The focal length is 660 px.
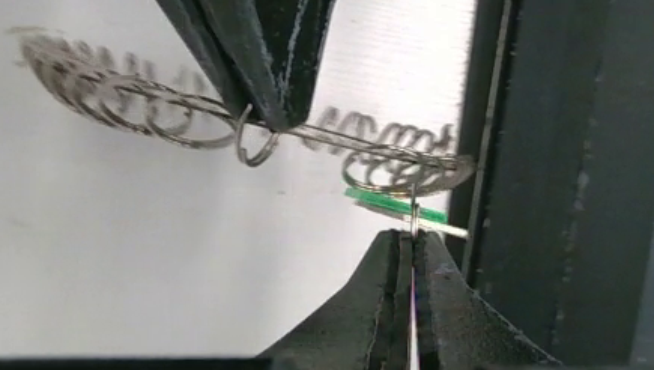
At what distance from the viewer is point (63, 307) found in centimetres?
35.7

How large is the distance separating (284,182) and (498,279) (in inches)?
5.80

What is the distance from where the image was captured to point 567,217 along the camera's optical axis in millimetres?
406

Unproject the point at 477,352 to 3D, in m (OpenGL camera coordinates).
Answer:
(0.019, -0.021, -0.079)

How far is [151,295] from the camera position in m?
0.364

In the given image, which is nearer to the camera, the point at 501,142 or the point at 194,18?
the point at 194,18

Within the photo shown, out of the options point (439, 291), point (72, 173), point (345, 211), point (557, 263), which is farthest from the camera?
point (557, 263)

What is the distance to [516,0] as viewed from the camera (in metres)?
0.382

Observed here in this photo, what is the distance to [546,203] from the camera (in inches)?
15.81

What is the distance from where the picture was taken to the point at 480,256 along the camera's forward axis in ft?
1.308

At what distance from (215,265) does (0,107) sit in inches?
5.11

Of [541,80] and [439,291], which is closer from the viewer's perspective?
[439,291]

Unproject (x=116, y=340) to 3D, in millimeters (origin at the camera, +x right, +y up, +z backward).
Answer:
(-109, -82, -364)

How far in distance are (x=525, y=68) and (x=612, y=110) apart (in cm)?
6.8

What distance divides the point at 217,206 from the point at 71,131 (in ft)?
0.264

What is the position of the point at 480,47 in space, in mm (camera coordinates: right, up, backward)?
(92, 83, -382)

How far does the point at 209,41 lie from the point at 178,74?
231mm

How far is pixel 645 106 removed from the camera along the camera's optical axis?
1.330ft

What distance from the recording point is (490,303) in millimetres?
404

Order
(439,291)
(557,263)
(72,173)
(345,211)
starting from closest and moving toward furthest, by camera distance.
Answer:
(439,291)
(72,173)
(345,211)
(557,263)

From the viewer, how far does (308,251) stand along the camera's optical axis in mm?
377

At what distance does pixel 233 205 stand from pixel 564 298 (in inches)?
8.62
